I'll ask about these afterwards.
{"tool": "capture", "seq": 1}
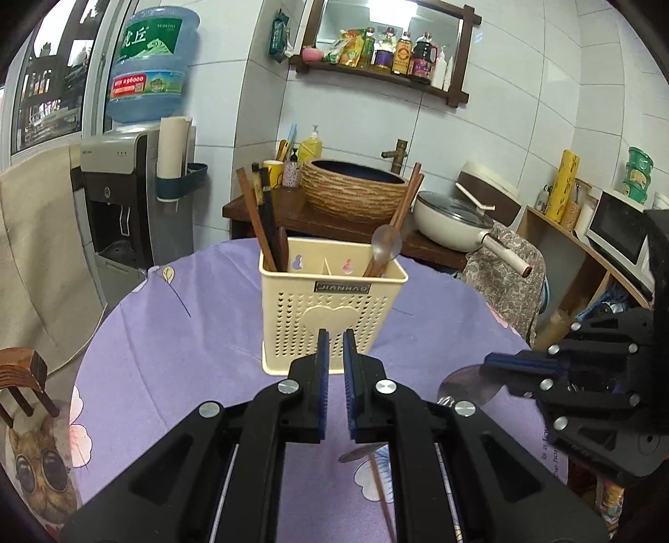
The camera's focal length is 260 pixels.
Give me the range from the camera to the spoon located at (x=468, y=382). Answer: Around 15.1 centimeters
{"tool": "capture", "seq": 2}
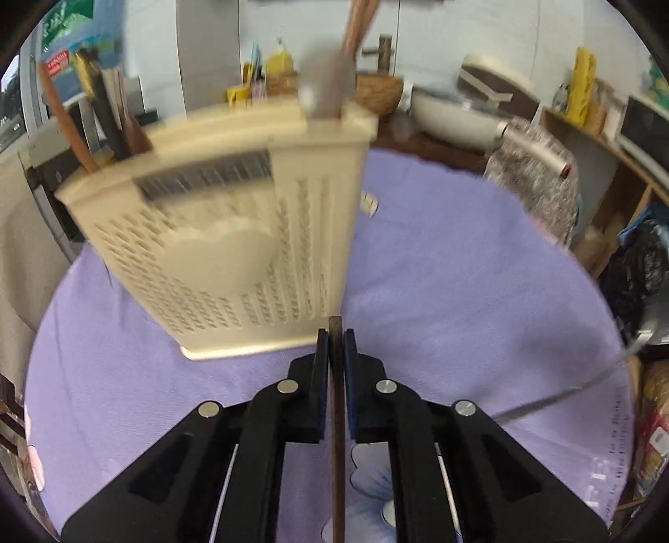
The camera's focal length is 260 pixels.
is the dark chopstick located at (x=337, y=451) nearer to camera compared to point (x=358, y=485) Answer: Yes
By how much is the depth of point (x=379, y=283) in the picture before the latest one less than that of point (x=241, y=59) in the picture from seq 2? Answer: 45.1 centimeters
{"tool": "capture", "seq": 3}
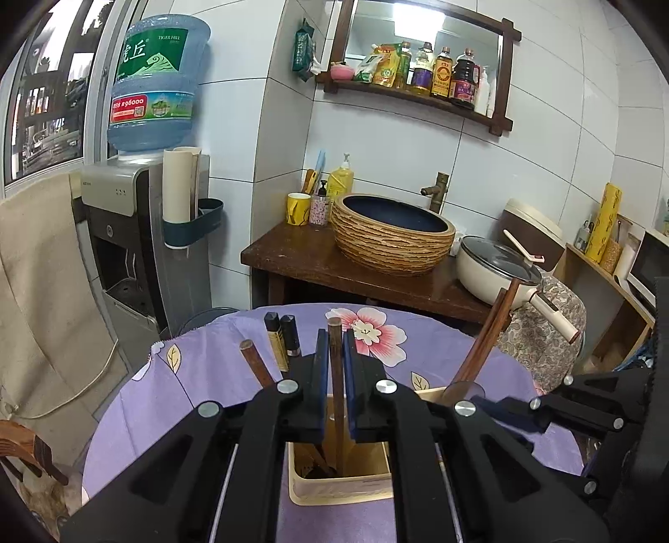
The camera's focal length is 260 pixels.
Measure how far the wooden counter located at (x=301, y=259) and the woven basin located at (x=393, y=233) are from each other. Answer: Around 25.8 centimeters
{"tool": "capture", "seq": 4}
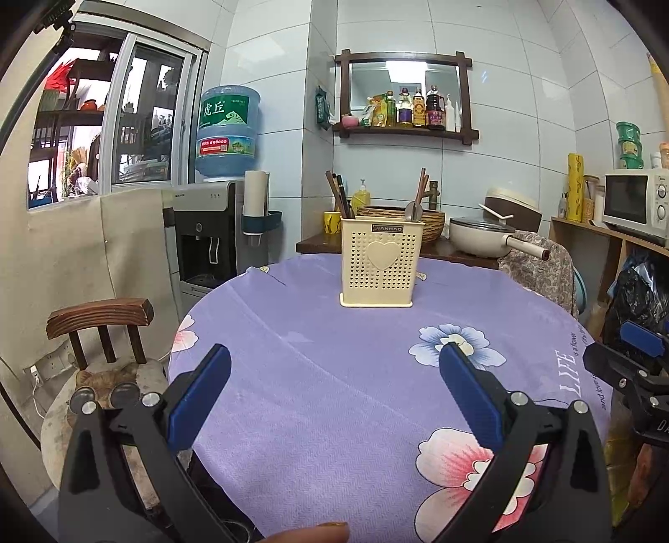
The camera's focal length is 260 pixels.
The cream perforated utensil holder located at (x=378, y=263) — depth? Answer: Around 43.1 centimeters
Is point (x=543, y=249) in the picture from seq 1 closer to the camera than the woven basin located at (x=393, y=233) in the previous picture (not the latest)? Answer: No
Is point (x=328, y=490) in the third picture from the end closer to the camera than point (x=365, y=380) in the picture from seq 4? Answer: Yes
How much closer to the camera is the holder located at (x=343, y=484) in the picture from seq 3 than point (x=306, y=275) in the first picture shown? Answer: 9.5 centimeters
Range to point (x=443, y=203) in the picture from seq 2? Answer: Around 32.1 centimeters
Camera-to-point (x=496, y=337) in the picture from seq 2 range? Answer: Around 18.3 centimeters
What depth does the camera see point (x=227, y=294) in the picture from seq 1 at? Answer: Around 39.6 centimeters
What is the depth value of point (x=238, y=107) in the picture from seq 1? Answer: Around 63.8 centimeters
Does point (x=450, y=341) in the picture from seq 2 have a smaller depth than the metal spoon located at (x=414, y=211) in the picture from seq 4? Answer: Yes
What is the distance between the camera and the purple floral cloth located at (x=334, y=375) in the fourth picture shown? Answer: Around 27.4 centimeters
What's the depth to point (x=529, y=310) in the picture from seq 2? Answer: Around 19.7 centimeters
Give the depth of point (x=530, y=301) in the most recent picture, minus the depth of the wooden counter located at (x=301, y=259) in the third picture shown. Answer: -27.4 centimeters
